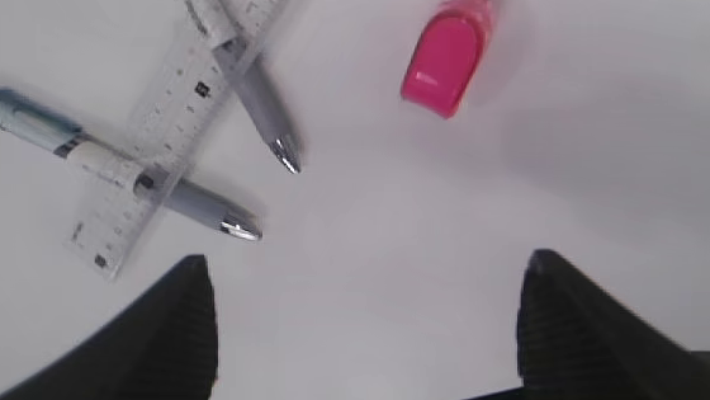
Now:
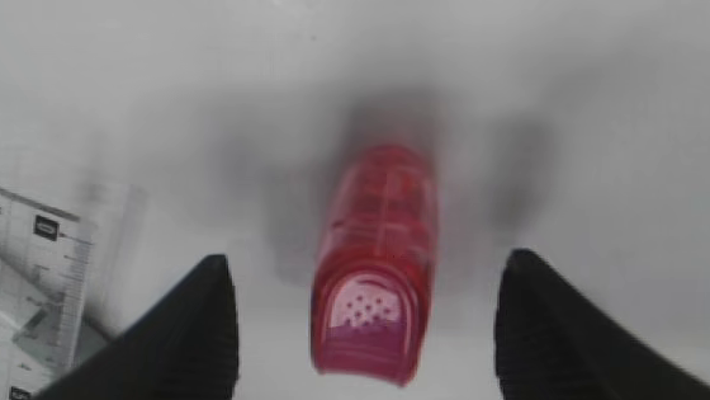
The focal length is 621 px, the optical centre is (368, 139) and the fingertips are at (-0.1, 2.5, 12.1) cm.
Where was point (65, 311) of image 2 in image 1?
[254, 37]
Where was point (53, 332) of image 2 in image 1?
[242, 50]
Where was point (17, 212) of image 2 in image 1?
out of view
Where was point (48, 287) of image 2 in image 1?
[252, 19]
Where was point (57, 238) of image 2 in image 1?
out of view
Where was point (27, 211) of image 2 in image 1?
out of view
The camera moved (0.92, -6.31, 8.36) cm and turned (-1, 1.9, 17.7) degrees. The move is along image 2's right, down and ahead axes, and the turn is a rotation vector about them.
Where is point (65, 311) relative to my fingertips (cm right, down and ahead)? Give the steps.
In image 1: (254, 37)
Lens distortion: small
With the camera's turn undone = (254, 37) rotated by (1, -1.9, -17.7) degrees = (205, 68)
Parallax in y = 68 - 311 = -243 px
Pixels from centre = 68 - 139 = -71 px
Depth = (focal length * move down - pixels from centre * move ahead) / parallax = (621 * (-6.31) - (-71) * 8.36) / (-243) = (-3918.51 - (-593.56)) / (-243) = -3324.95 / (-243) = 13.7 cm
Right of the camera = (x - centre x) * depth / focal length = (65 - 368) * 13.7 / 621 = -6.7 cm
Down from the camera = (y - centre y) * depth / focal length = (311 - 139) * 13.7 / 621 = 3.8 cm
From the fingertips = (right, down, depth) - fingertips = (-6.7, 3.8, 13.7) - (-0.1, 2.5, 12.1) = (-6.6, 1.3, 1.6) cm
Would the fingertips close on that exact spot? no
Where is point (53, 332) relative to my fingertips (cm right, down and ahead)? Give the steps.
In image 1: (242, 50)
Lens distortion: small
With the camera's turn undone = (242, 50) rotated by (1, -1.9, -17.7) degrees = (197, 85)
Parallax in y = 85 - 332 = -247 px
Pixels from centre = 85 - 139 = -54 px
Depth = (focal length * move down - pixels from centre * move ahead) / parallax = (621 * (-6.31) - (-54) * 8.36) / (-247) = (-3918.51 - (-451.44)) / (-247) = -3467.07 / (-247) = 14.0 cm
Right of the camera = (x - centre x) * depth / focal length = (53 - 368) * 14.0 / 621 = -7.1 cm
Down from the camera = (y - centre y) * depth / focal length = (332 - 139) * 14.0 / 621 = 4.4 cm
From the fingertips = (right, down, depth) - fingertips = (-7.1, 4.4, 14.0) - (-0.1, 2.5, 12.1) = (-7.0, 1.9, 1.9) cm
Would the fingertips close on that exact spot? no
